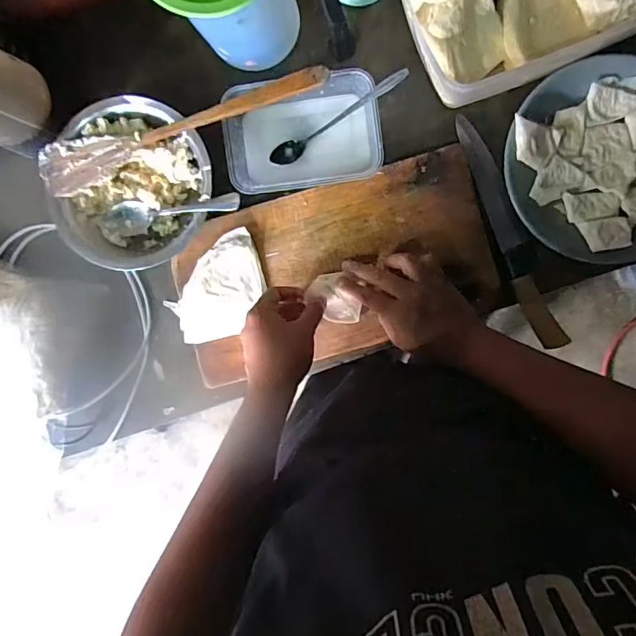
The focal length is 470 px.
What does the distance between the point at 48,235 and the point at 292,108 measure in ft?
1.131

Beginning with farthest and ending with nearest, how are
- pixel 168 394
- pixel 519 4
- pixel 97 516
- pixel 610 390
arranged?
pixel 97 516 > pixel 168 394 > pixel 519 4 > pixel 610 390

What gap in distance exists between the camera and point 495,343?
457mm

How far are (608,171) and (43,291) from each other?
678mm

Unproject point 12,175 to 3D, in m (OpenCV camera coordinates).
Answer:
(-0.427, -0.204, 0.693)

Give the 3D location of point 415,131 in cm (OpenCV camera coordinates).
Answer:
(11.7, -22.3, 54.1)

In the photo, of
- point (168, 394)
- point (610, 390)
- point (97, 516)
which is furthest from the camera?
point (97, 516)

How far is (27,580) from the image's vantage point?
5.434 ft

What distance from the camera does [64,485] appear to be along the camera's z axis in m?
1.543

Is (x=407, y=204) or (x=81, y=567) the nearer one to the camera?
(x=407, y=204)

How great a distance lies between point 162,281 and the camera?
0.577m

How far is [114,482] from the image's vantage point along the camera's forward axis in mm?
1544

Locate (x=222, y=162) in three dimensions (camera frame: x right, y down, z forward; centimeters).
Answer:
(-10.3, -17.4, 52.3)

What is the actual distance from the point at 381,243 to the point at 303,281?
0.328 ft

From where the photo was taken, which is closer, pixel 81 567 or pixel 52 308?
pixel 52 308

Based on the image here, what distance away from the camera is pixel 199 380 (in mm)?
589

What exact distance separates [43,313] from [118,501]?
1165mm

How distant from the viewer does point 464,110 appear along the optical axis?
497mm

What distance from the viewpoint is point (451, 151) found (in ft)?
1.648

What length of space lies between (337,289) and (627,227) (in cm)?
32.3

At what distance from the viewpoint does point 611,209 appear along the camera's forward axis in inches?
19.21

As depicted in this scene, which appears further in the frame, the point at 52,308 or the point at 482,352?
the point at 52,308

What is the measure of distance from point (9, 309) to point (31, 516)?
1201 mm
